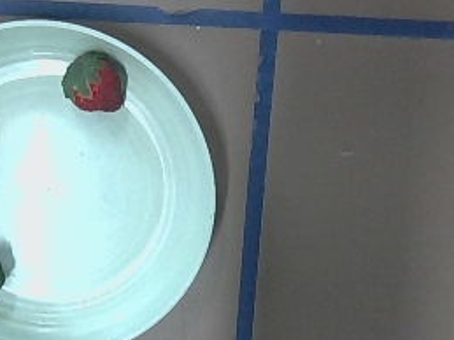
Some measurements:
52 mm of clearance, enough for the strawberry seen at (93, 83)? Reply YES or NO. YES.
